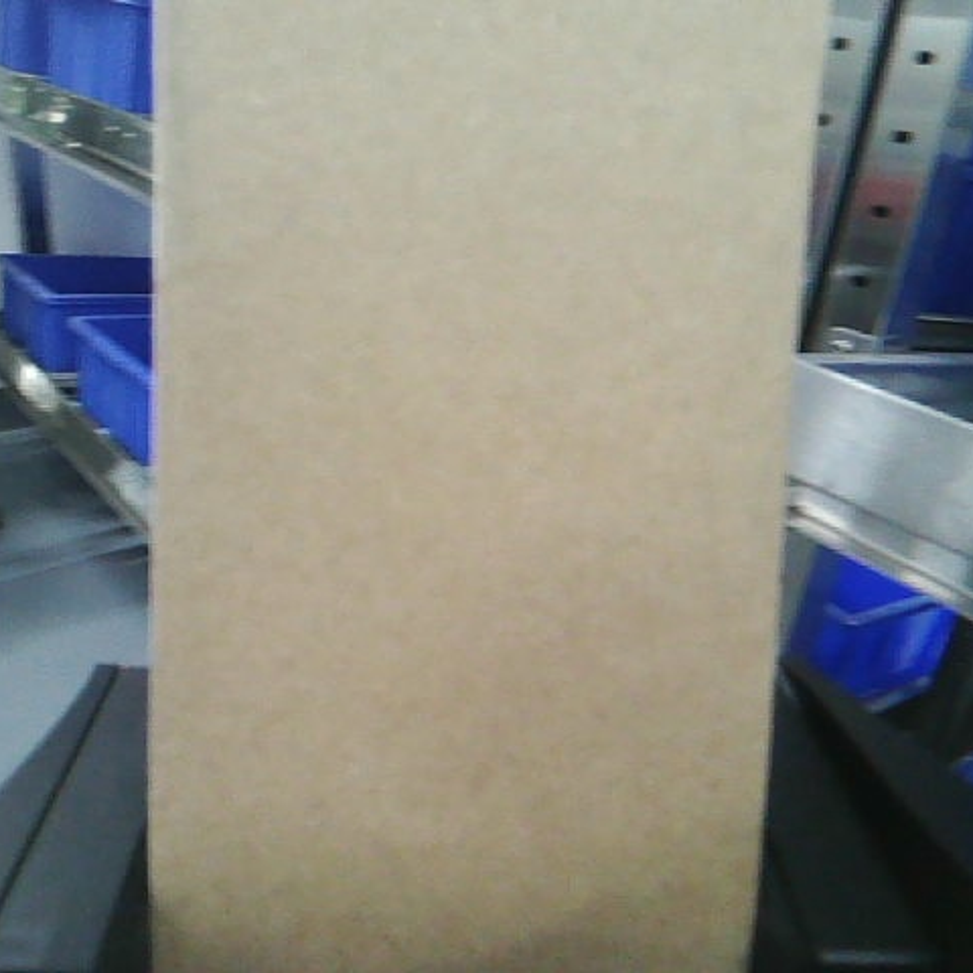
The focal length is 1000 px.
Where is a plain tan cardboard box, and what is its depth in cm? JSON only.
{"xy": [481, 242], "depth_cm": 7.0}
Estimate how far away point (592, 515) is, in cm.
7.2
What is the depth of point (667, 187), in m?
0.070
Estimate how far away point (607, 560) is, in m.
0.073
